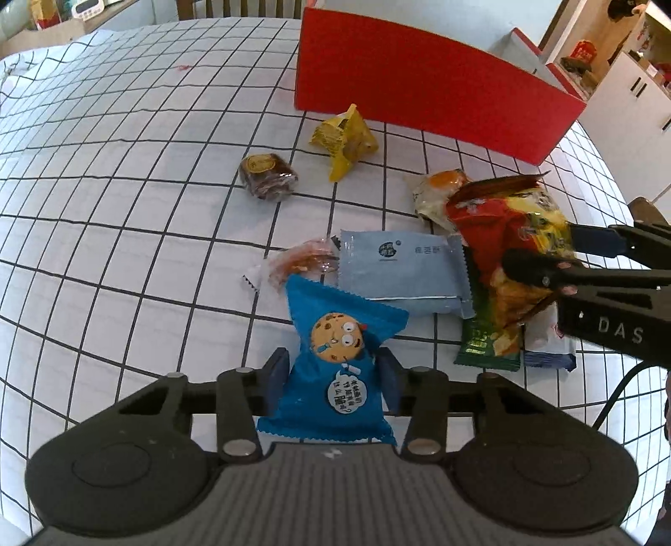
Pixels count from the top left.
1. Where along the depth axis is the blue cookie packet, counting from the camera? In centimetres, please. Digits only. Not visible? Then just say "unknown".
13.4
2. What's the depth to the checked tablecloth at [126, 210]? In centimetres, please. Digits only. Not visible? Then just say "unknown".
20.1
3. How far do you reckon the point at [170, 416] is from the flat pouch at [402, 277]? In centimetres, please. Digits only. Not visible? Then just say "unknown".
15.2
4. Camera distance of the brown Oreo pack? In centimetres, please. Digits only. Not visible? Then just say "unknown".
unknown
